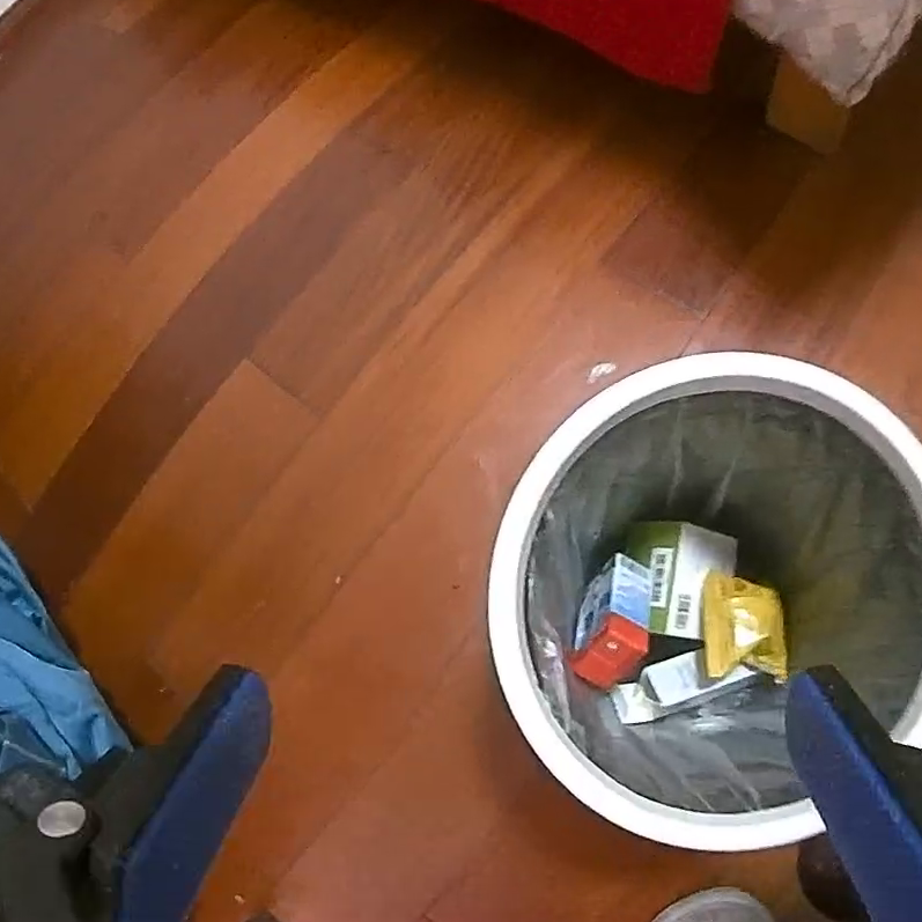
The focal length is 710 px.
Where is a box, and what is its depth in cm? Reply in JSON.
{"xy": [681, 553], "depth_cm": 50.2}
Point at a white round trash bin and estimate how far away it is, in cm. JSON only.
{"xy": [779, 454], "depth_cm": 40.3}
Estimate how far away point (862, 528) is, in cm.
38.6
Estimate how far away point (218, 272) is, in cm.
71.8
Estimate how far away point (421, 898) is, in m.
0.530
